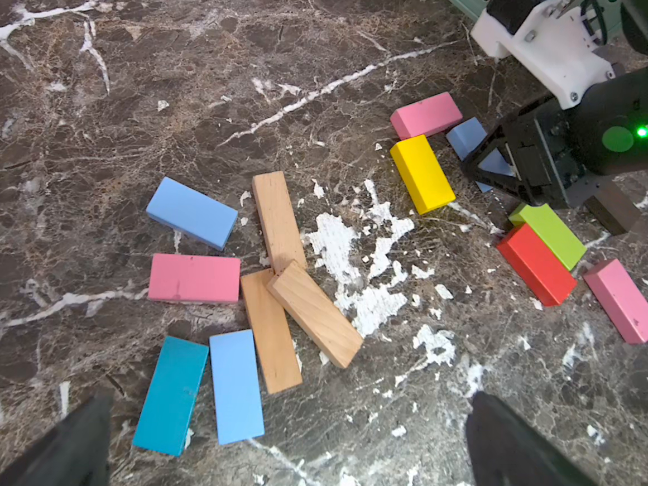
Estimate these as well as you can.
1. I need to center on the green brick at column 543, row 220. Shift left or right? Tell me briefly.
Going by the photo, right.
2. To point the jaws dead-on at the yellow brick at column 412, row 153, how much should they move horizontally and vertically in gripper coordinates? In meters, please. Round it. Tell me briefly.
It's 0.10 m right and 0.02 m down.
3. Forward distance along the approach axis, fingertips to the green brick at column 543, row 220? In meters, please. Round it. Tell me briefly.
0.22 m.
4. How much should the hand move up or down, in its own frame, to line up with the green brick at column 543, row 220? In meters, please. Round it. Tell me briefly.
Shift 0.07 m down.
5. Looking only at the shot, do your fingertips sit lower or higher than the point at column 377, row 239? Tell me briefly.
In the shot, the fingertips appear lower than the point at column 377, row 239.
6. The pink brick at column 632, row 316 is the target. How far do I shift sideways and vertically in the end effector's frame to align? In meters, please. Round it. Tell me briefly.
The gripper should go 0.28 m right and 0.13 m down.
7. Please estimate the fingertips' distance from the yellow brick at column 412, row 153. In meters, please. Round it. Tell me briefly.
Something like 0.27 m.
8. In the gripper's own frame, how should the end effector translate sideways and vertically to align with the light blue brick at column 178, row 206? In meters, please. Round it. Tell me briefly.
Move the gripper 0.08 m left and 0.04 m down.
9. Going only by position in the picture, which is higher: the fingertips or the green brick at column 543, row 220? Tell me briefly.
The green brick at column 543, row 220 is higher in the picture.
